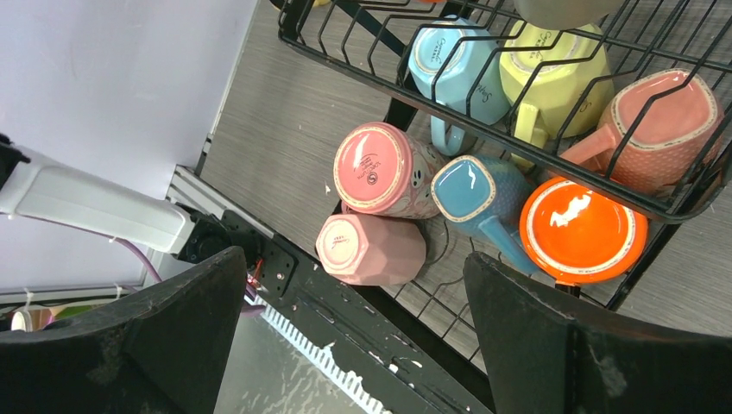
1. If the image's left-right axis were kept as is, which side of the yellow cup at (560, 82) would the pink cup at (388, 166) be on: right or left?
left
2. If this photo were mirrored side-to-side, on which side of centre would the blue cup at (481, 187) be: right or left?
left
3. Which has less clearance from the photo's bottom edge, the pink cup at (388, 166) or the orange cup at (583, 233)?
the orange cup
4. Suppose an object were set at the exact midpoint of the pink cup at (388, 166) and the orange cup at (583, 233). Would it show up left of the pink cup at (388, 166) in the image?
no
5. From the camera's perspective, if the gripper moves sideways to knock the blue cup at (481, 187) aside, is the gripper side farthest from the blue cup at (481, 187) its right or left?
left
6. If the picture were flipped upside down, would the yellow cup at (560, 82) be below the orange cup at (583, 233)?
yes
